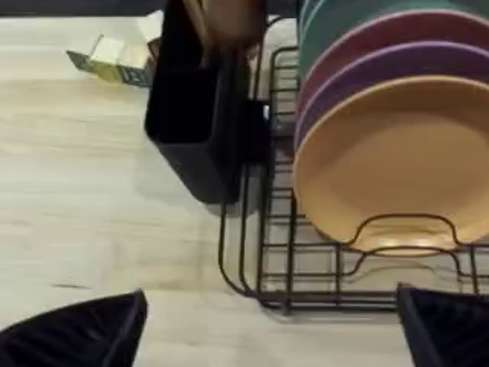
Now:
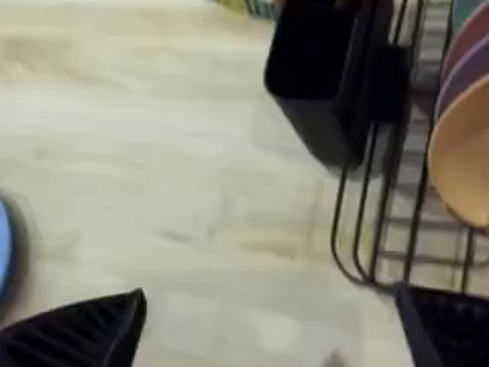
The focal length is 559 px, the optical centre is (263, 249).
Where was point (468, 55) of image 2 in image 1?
[315, 95]
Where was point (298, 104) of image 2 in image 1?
[177, 148]
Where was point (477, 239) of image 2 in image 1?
[343, 253]
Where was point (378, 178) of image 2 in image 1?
[254, 212]
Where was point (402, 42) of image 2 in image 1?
[261, 96]
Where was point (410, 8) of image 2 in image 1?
[264, 70]
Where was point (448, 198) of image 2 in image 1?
[315, 220]
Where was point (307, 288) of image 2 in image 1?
[203, 317]
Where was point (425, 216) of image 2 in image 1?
[298, 240]
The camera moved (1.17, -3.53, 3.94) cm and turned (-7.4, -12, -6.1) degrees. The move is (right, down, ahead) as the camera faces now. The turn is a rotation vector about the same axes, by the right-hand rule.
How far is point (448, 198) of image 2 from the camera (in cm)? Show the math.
In image 1: (315, 220)
Lens distortion: small
With the camera's turn undone = (315, 220) rotated by (7.4, 12, 6.1) degrees = (446, 156)
Shift in y = 156 - 198 = -42 px
Pixels from centre = 156 - 249 = -93 px
Depth = (focal length × move down - pixels from centre × move ahead) / shift = (559 × (-3.53) - (-93) × 3.94) / (-42) = (-1973.27 - (-366.42)) / (-42) = -1606.85 / (-42) = 38.3 cm
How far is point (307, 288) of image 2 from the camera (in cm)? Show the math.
In image 1: (203, 317)
Lens distortion: small
With the camera's turn undone = (203, 317) rotated by (7.4, 12, 6.1) degrees = (317, 244)
Shift in y = 244 - 288 = -44 px
Pixels from centre = 244 - 249 = -5 px
Depth = (focal length × move down - pixels from centre × move ahead) / shift = (559 × (-3.53) - (-5) × 3.94) / (-44) = (-1973.27 - (-19.7)) / (-44) = -1953.57 / (-44) = 44.4 cm
